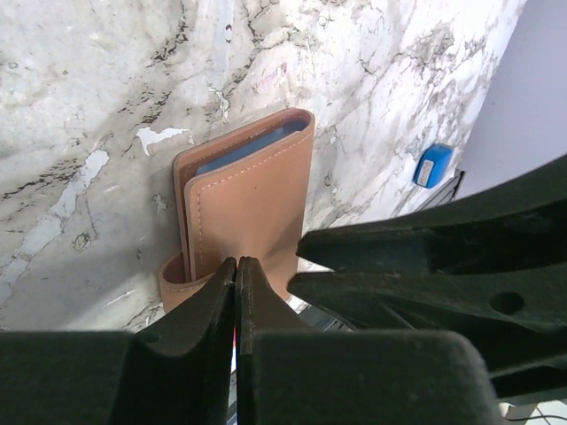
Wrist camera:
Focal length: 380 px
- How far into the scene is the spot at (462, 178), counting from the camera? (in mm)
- approx. 717 mm
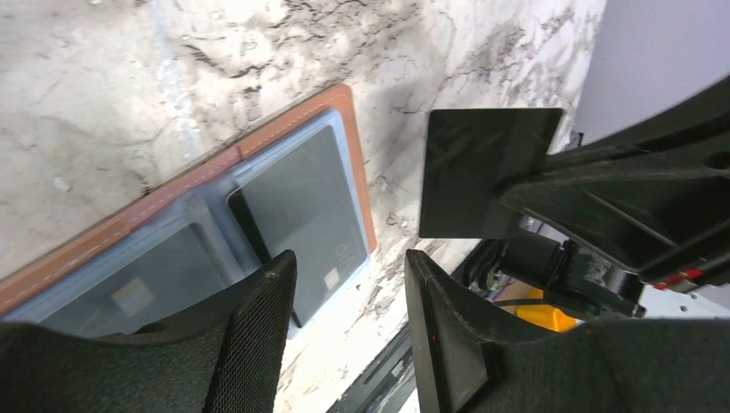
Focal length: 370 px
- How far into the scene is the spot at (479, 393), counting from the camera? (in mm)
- approx. 58 mm
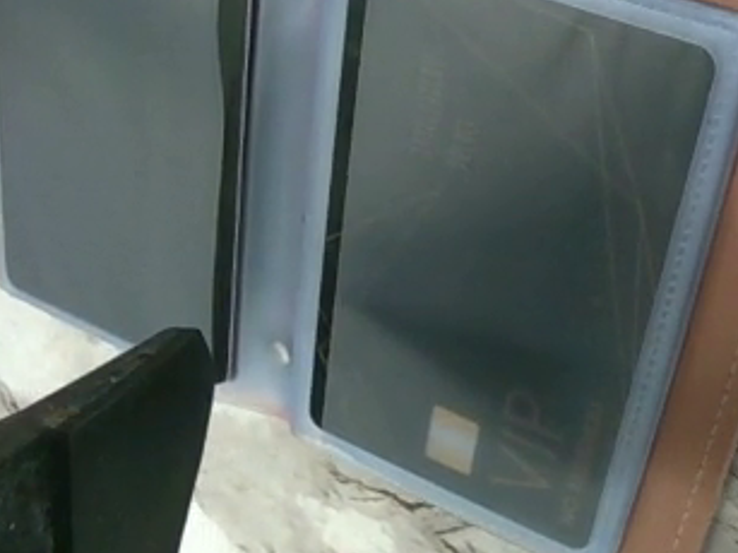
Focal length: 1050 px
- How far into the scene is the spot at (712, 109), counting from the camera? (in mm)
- approx. 129 mm
